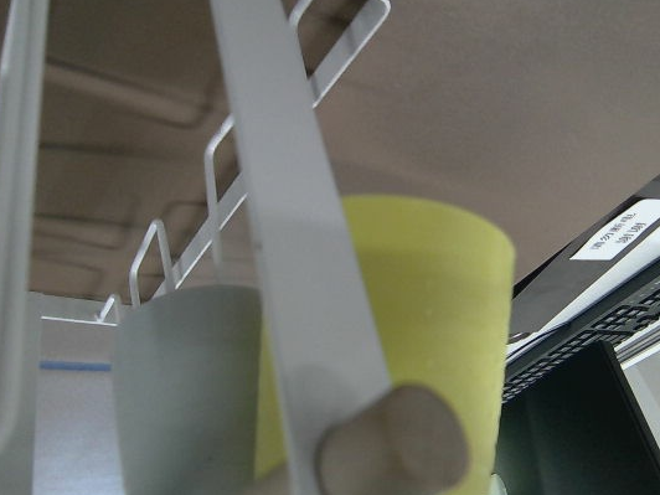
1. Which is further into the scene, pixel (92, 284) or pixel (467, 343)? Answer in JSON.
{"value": "pixel (92, 284)"}
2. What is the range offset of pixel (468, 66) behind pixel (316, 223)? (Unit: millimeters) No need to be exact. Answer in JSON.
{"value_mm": 149}
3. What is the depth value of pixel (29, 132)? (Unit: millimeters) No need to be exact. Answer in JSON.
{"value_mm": 109}
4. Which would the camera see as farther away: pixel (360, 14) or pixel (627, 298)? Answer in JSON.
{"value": "pixel (627, 298)"}
